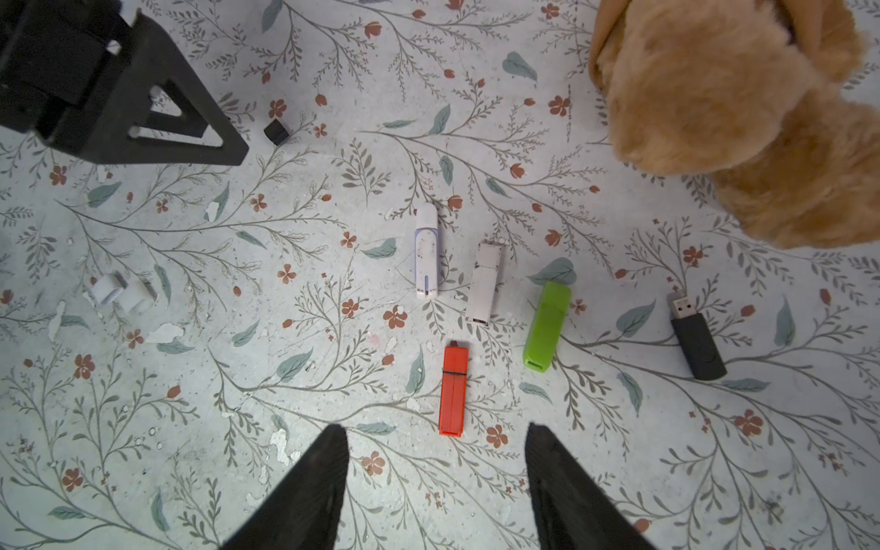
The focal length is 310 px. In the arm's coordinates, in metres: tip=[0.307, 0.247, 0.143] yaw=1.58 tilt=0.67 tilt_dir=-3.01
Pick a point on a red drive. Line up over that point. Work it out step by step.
Red drive: at (453, 391)
Going straight down, the gripper lands at: (455, 385)
Gap right in the picture ≈ -0.001 m
Gap up in the picture ≈ -0.003 m
Picture right, in the arm's axes = (cos(yaw), sin(yaw)) = (cos(1.58), sin(1.58)) = (-0.009, 1.000)
Picture up, in the arm's axes = (-sin(yaw), cos(yaw)) = (-1.000, -0.009)
Move = gap right × picture right + gap up × picture up = -0.001 × (-0.009, 1.000) + (-0.003) × (-1.000, -0.009) = (0.003, -0.001) m
New position = tip + move = (0.307, 0.247) + (0.003, -0.001) = (0.310, 0.246) m
Distance to move = √(0.003² + (-0.001)²) = 0.003 m
Lined up already (within 0.02 m)? 0.003 < 0.02, so yes
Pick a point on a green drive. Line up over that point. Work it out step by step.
Green drive: at (547, 324)
Going straight down, the gripper lands at: (455, 385)
Gap right in the picture ≈ 0.064 m
Gap up in the picture ≈ 0.039 m
Picture right, in the arm's axes = (cos(yaw), sin(yaw)) = (cos(1.58), sin(1.58)) = (-0.009, 1.000)
Picture up, in the arm's axes = (-sin(yaw), cos(yaw)) = (-1.000, -0.009)
Move = gap right × picture right + gap up × picture up = 0.064 × (-0.009, 1.000) + 0.039 × (-1.000, -0.009) = (-0.040, 0.064) m
New position = tip + move = (0.307, 0.247) + (-0.040, 0.064) = (0.267, 0.311) m
Distance to move = √((-0.040)² + 0.064²) = 0.075 m
Lined up already (within 0.02 m)? 0.075 ≥ 0.02, so no
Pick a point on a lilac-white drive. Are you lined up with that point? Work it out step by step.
Lilac-white drive: at (426, 250)
Going straight down, the gripper lands at: (455, 385)
Gap right in the picture ≈ -0.020 m
Gap up in the picture ≈ 0.089 m
Picture right, in the arm's axes = (cos(yaw), sin(yaw)) = (cos(1.58), sin(1.58)) = (-0.009, 1.000)
Picture up, in the arm's axes = (-sin(yaw), cos(yaw)) = (-1.000, -0.009)
Move = gap right × picture right + gap up × picture up = -0.020 × (-0.009, 1.000) + 0.089 × (-1.000, -0.009) = (-0.089, -0.021) m
New position = tip + move = (0.307, 0.247) + (-0.089, -0.021) = (0.218, 0.226) m
Distance to move = √((-0.089)² + (-0.021)²) = 0.091 m
Lined up (within 0.02 m)? 0.091 ≥ 0.02, so no
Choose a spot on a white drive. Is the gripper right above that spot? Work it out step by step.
White drive: at (486, 282)
Going straight down, the gripper lands at: (455, 385)
Gap right in the picture ≈ 0.024 m
Gap up in the picture ≈ 0.067 m
Picture right, in the arm's axes = (cos(yaw), sin(yaw)) = (cos(1.58), sin(1.58)) = (-0.009, 1.000)
Picture up, in the arm's axes = (-sin(yaw), cos(yaw)) = (-1.000, -0.009)
Move = gap right × picture right + gap up × picture up = 0.024 × (-0.009, 1.000) + 0.067 × (-1.000, -0.009) = (-0.067, 0.023) m
New position = tip + move = (0.307, 0.247) + (-0.067, 0.023) = (0.240, 0.270) m
Distance to move = √((-0.067)² + 0.023²) = 0.071 m
Lined up (within 0.02 m)? 0.071 ≥ 0.02, so no
